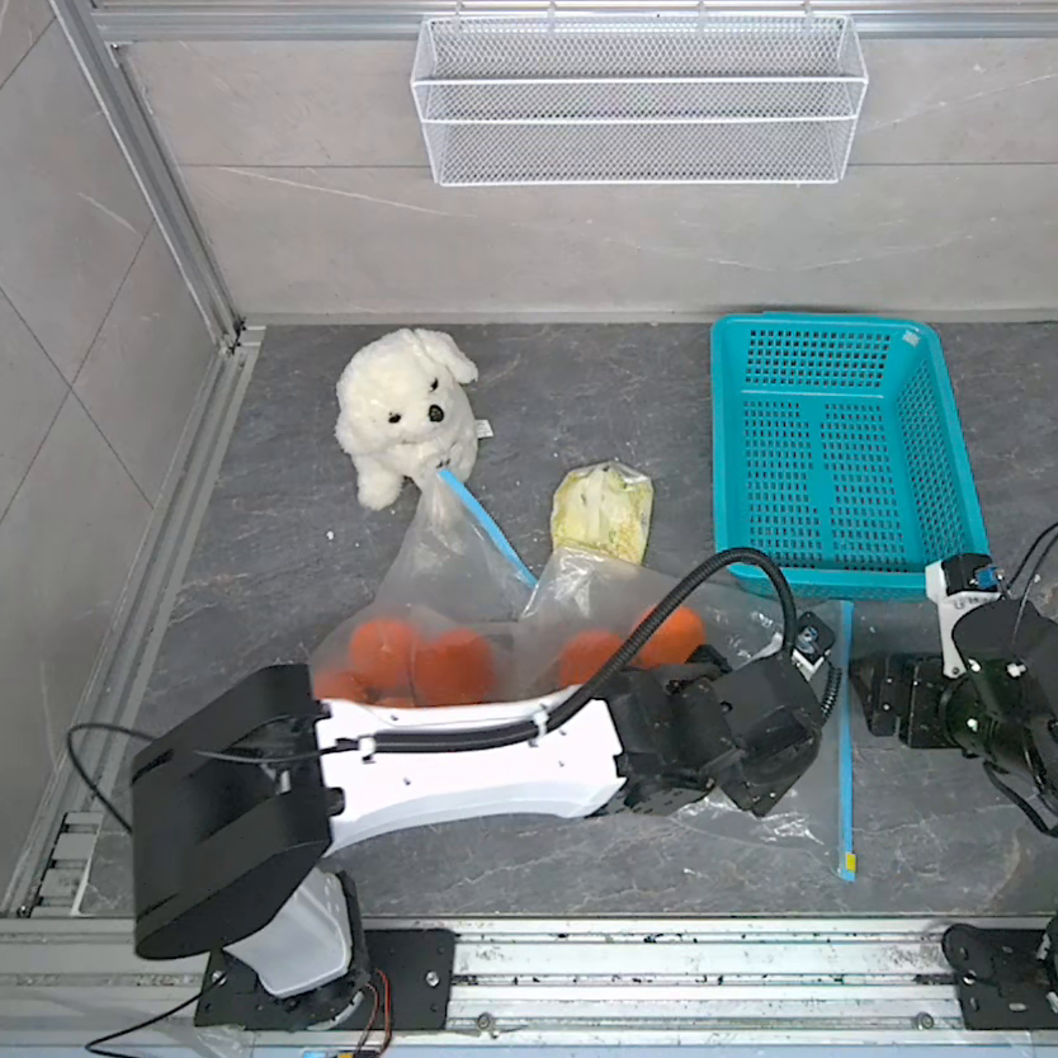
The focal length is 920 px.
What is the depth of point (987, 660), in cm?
59.7
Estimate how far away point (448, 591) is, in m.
0.978
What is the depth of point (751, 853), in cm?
81.8
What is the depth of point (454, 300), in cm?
125.4
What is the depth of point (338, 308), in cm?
125.6
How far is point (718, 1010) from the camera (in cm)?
74.2
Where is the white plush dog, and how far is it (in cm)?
(406, 411), 91.6 cm
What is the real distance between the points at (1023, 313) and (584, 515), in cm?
68.4
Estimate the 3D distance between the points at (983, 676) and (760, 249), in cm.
69.5
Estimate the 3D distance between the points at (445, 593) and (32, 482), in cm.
40.4
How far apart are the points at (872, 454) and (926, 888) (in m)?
0.460
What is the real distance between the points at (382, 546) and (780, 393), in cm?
50.5
